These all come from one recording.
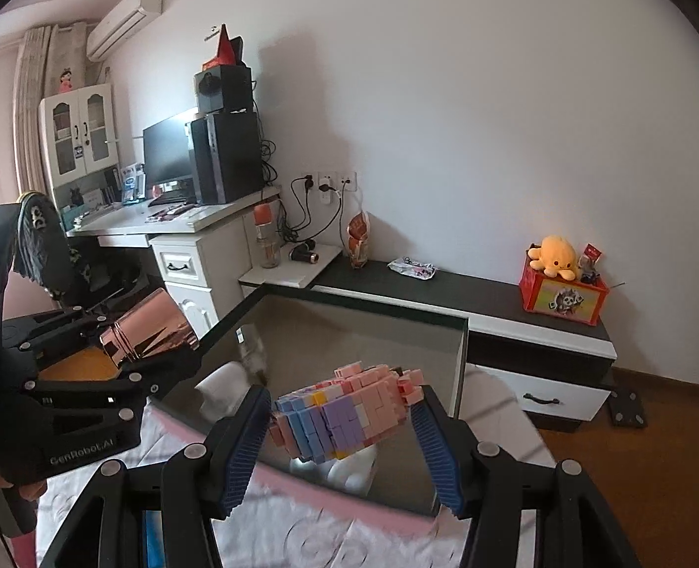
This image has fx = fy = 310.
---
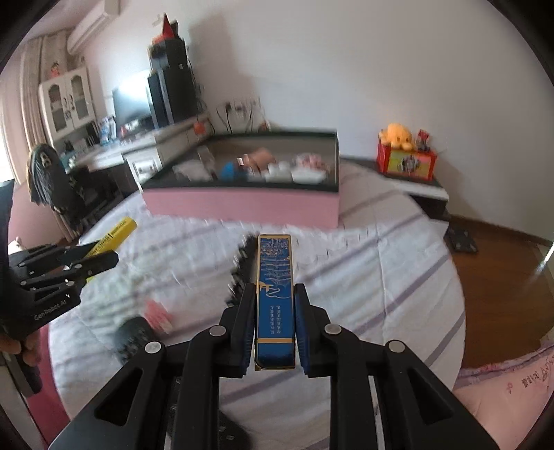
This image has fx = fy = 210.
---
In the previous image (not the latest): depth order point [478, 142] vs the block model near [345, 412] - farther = point [478, 142]
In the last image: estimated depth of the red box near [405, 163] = 93.7cm
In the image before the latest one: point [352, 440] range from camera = 8.4cm
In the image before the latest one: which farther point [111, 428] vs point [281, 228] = point [281, 228]
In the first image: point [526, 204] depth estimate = 100.9cm
